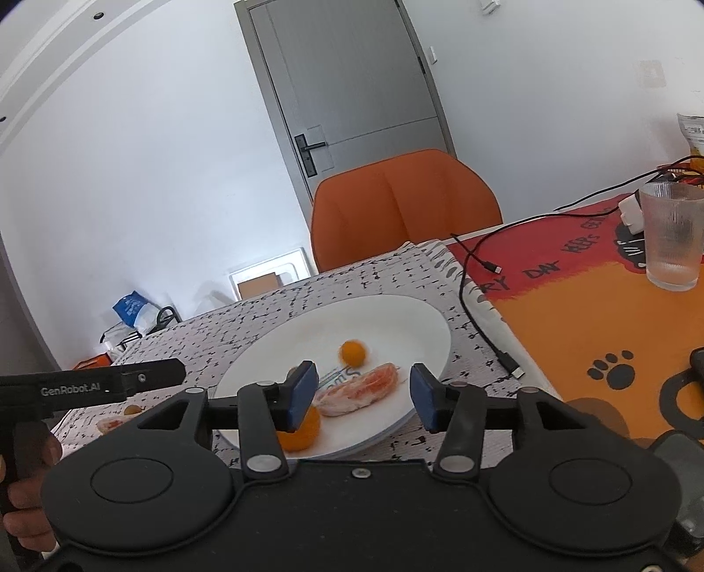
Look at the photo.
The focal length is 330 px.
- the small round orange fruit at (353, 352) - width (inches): 1
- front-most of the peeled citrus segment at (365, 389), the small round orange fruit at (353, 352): peeled citrus segment
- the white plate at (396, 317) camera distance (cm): 31
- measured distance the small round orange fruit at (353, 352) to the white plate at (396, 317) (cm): 5
